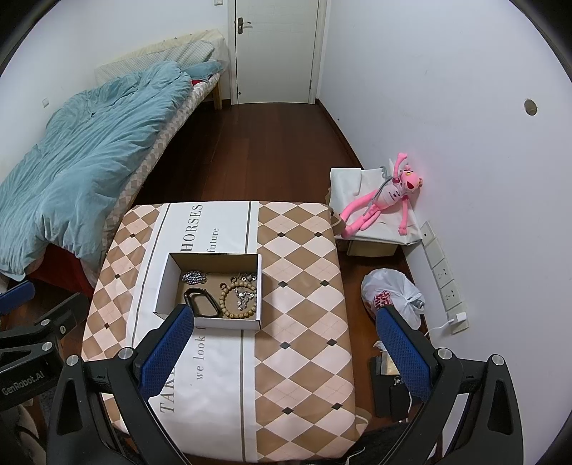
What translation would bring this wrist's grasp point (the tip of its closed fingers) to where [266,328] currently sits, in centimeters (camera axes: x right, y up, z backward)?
(-3.3, -11.5, -24.4)

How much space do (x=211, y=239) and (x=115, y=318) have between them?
0.290 m

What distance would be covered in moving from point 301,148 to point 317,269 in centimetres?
130.1

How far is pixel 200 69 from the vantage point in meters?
1.286

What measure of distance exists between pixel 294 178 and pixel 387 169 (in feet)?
1.855

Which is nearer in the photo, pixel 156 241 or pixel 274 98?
pixel 156 241

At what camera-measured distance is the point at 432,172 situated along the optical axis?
0.661 metres

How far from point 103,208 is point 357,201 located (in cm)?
92.3

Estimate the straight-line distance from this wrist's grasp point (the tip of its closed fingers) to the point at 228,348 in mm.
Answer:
281

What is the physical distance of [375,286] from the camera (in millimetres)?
791

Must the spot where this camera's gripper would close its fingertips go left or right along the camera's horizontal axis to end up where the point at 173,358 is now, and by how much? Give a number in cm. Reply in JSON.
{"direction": "left", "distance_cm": 5.1}

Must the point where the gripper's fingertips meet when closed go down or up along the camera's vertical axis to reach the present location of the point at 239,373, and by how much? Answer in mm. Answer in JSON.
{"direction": "down", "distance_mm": 184}

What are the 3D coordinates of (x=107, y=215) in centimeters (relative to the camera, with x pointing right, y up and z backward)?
(-51.6, 8.0, -48.7)

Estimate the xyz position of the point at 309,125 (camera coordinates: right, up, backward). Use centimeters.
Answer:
(22.9, 106.0, -177.1)

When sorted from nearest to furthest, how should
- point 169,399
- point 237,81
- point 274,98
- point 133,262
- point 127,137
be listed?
point 169,399
point 133,262
point 127,137
point 237,81
point 274,98

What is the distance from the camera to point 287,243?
0.482 meters

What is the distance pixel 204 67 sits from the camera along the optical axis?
1.312 meters

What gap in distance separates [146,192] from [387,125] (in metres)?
1.468

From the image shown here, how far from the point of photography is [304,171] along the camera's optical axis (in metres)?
1.352

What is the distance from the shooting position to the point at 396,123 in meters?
0.830

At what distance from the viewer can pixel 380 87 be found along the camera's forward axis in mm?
876

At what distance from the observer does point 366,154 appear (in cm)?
120.1

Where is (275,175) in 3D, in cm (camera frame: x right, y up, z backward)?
(-5.6, 41.6, -131.3)

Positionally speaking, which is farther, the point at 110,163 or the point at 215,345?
the point at 110,163

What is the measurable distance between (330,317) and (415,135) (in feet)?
2.655

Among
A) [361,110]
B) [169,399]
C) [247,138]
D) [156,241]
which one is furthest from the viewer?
[247,138]

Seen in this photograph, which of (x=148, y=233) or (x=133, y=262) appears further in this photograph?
(x=148, y=233)
